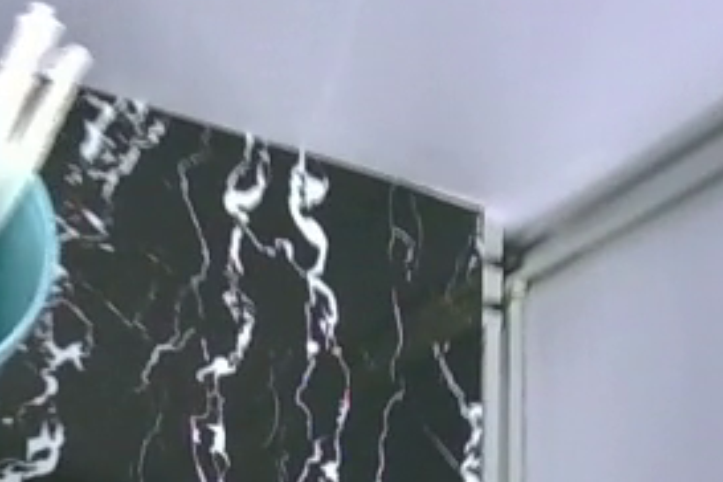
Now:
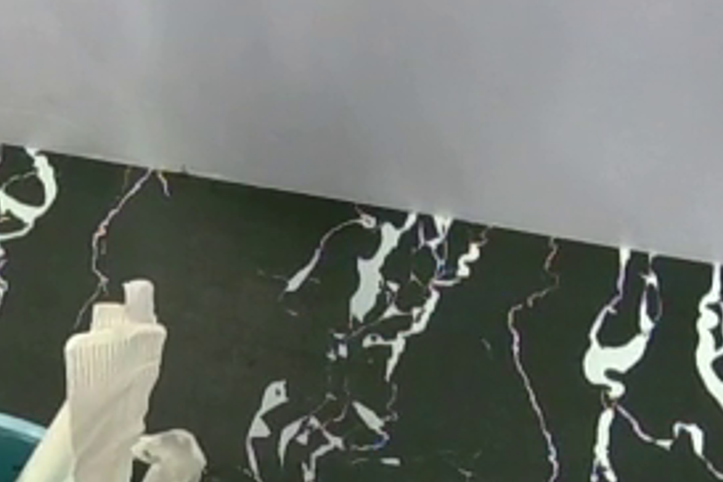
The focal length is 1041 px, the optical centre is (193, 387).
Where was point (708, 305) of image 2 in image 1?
[296, 172]
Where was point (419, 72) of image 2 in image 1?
out of view
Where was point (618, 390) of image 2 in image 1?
[244, 217]
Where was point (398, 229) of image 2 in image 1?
[111, 105]
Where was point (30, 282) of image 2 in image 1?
out of view
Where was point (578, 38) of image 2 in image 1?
out of view
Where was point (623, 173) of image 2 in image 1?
[249, 76]
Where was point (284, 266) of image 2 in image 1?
hidden
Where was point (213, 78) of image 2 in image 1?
out of view
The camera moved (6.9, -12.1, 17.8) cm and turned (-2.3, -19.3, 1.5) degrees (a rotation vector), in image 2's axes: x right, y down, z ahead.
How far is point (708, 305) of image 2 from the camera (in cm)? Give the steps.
In image 1: (296, 172)
Lens distortion: small
With the camera's turn undone = (296, 172) rotated by (2.3, 19.3, -1.5) degrees = (673, 97)
Parallax in y = 97 - 305 = -208 px
Pixels from centre = 97 - 387 = -290 px
Depth = (focal length × move down - pixels from centre × move ahead) / parallax = (1041 × (-12.1) - (-290) × 17.8) / (-208) = (-12596.1 - (-5162)) / (-208) = -7434.1 / (-208) = 35.7 cm
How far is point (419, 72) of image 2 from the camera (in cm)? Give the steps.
In image 1: out of view, so can't triangulate
Depth by eye ≈ 28.9 cm
